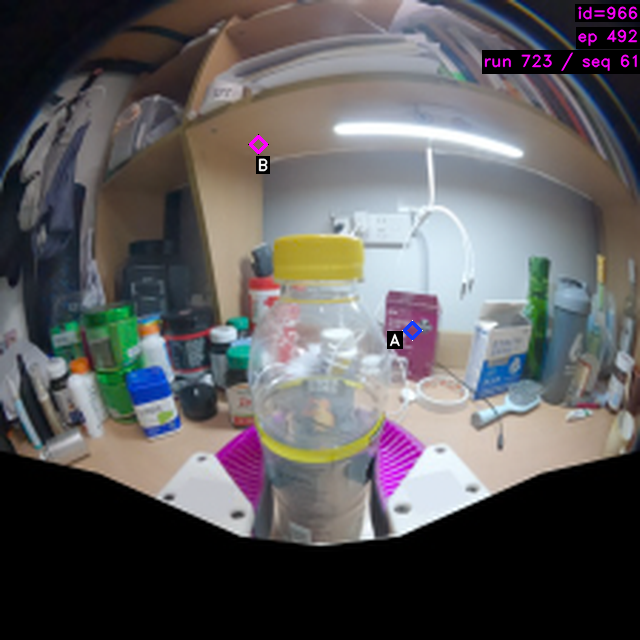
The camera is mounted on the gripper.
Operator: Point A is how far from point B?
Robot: About 48.4 centimeters.
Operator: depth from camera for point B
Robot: About 41.3 centimeters.
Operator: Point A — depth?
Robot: About 43.2 centimeters.
